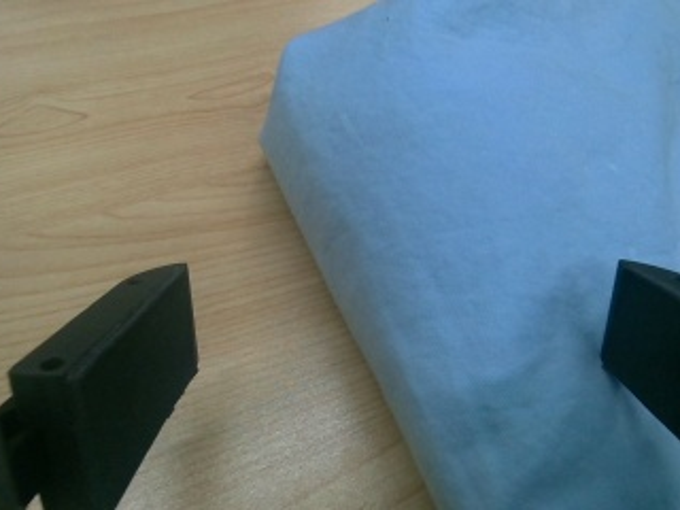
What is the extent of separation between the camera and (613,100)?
0.134 metres

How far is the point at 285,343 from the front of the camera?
129 millimetres

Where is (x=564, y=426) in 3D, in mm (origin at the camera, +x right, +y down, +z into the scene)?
(39, 30, 79)

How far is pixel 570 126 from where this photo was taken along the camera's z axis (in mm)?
123

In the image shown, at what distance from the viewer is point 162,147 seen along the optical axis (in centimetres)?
16.7

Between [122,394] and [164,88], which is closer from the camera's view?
[122,394]

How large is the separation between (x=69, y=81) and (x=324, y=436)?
6.56 inches

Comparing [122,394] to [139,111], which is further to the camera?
[139,111]

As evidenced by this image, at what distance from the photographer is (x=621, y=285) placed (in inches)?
3.26

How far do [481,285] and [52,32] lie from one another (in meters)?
0.209

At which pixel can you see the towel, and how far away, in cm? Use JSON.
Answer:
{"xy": [538, 213], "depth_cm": 10.8}

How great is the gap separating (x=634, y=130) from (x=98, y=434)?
0.149 m

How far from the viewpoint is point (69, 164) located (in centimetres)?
15.8

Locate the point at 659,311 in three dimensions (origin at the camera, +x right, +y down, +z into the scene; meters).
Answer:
(0.053, 0.009, 0.075)

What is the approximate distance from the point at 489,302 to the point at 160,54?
0.177 metres

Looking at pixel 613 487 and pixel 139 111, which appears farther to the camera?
pixel 139 111

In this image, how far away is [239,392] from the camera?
0.120 meters

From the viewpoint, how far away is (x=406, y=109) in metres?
0.114
